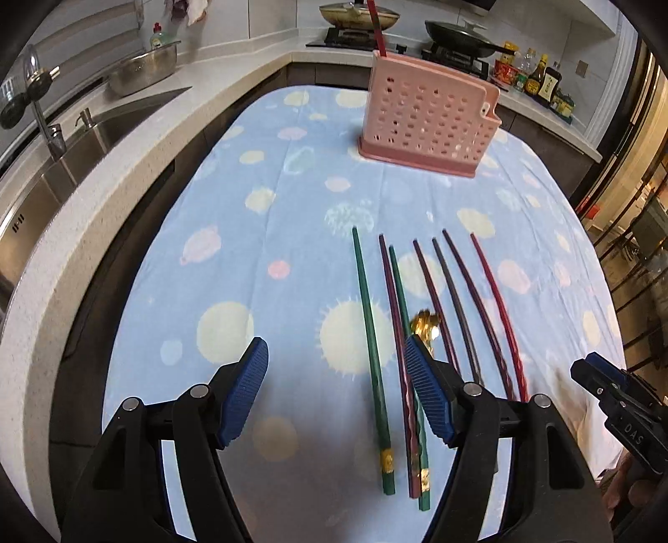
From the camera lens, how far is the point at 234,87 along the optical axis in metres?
0.37

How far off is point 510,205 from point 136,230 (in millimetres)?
503

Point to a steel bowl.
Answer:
(141, 72)

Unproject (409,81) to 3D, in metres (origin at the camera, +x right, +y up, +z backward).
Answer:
(0.083, 0.211, -0.220)

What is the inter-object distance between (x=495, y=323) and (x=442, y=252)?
3.54 inches

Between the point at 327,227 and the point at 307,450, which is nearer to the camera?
the point at 307,450

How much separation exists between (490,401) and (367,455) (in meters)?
0.12

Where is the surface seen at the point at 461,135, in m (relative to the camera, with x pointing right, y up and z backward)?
(0.166, 0.176, -0.272)

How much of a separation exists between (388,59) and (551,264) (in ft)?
1.06

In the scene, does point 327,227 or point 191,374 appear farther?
point 327,227

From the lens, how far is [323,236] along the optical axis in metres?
0.24

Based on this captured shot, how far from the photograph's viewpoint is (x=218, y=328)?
188mm

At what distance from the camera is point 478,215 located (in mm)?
284

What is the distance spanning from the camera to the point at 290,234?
24.0 cm

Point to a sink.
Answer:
(62, 158)

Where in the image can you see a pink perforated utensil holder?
(430, 125)

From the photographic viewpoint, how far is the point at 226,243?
23.0 cm

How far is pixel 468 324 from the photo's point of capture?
205 millimetres

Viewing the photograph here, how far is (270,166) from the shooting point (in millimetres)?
296
